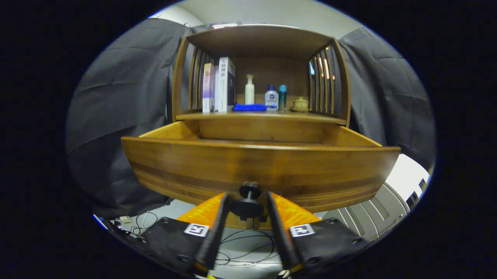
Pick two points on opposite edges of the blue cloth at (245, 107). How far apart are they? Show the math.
Physical size ≈ 13.3 cm
Edges: (233, 107), (266, 107)
Apparent size = 266 - 233 = 33 px
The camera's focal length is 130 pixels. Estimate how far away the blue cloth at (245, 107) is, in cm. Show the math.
Distance from the camera = focal length * physical size / apparent size = 130 * 13.3 / 33 = 52.4 cm
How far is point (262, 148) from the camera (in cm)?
13.2
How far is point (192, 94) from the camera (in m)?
0.419
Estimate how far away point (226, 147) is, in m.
0.135
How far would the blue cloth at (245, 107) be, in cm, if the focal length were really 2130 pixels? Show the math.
Distance from the camera = focal length * physical size / apparent size = 2130 * 13.3 / 33 = 858.5 cm
